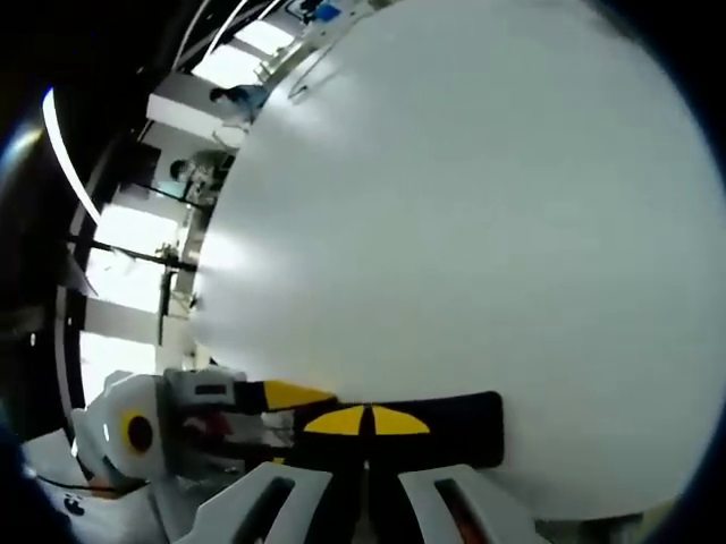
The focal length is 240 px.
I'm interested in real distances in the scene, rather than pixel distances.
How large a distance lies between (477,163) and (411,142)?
67 mm

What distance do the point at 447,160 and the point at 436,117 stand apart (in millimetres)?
55

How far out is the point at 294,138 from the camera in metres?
0.343

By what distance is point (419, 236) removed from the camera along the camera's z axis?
15.1 cm

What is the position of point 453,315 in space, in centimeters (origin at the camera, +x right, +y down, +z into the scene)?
(4.9, 1.3, 12.8)

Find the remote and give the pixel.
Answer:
[458,436]

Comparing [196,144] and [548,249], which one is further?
[196,144]

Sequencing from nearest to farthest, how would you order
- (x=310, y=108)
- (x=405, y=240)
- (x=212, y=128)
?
(x=405, y=240), (x=310, y=108), (x=212, y=128)

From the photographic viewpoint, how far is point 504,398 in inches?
3.90

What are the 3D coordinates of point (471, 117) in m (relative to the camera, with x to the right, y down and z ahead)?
(0.081, -0.135, 0.135)

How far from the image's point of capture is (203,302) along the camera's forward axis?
0.504 m

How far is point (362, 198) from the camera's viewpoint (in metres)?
0.193

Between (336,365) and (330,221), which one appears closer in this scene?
(336,365)

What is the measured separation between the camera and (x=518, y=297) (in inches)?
4.13

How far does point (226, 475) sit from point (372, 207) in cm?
22.9

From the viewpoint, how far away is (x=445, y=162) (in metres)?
0.146

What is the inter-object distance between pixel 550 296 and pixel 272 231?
0.306m

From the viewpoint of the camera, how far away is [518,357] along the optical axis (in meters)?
0.099
